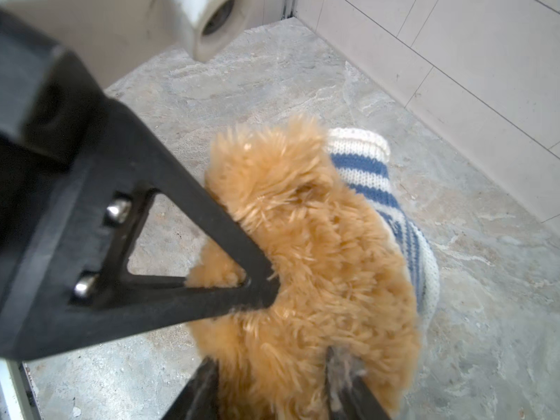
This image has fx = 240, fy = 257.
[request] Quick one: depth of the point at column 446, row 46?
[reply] 46.7 cm.
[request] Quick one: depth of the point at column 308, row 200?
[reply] 9.5 cm.
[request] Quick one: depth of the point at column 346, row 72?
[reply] 56.1 cm.
